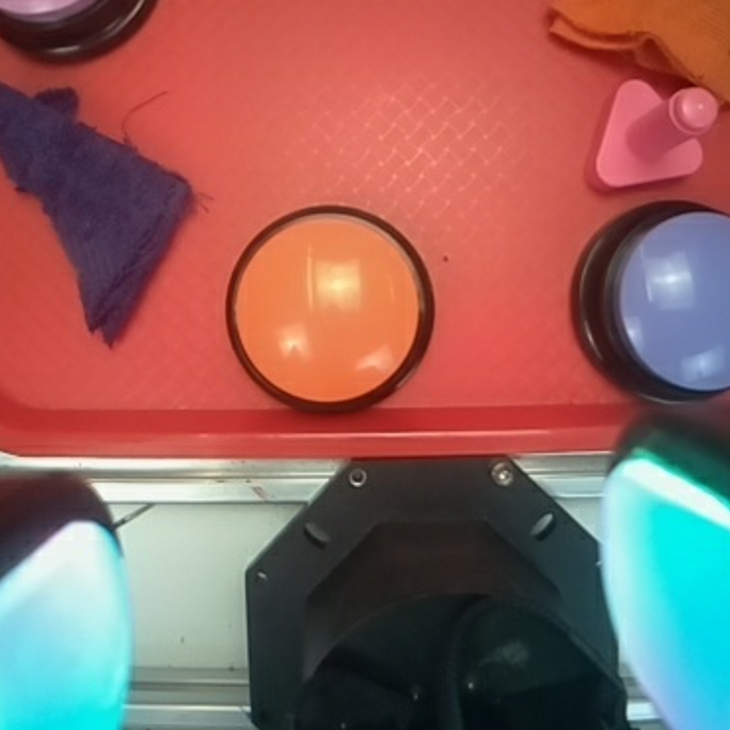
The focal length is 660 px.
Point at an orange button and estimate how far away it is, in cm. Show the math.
Pixel: (329, 307)
Opposite edges: (228, 308), (432, 308)
Size in pixels = 432 - 228 = 204 px
Real size ≈ 7.7 cm
Distance from the camera = focal length × real size / size in pixels = 660 × 7.7 / 204 = 24.9 cm
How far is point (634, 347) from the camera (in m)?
0.25
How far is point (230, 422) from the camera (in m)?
0.27
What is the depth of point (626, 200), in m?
0.28
